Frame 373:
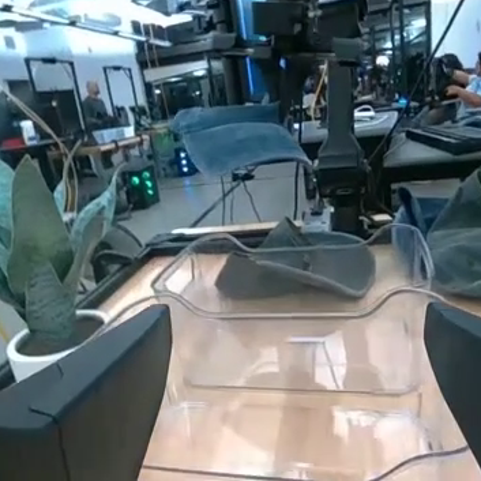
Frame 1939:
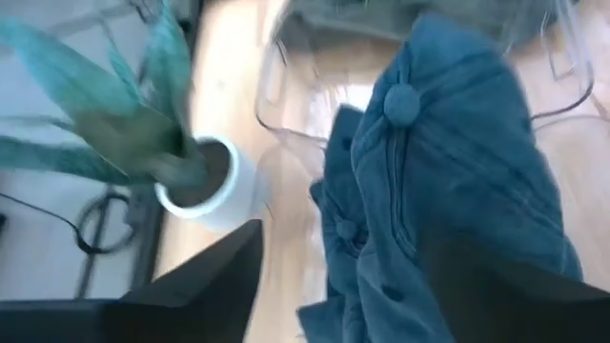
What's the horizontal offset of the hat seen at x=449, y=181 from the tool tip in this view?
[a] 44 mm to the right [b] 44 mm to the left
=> a
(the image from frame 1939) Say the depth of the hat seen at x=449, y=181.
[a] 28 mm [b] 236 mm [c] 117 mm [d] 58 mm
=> c
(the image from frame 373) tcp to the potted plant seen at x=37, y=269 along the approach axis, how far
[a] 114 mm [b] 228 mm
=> b
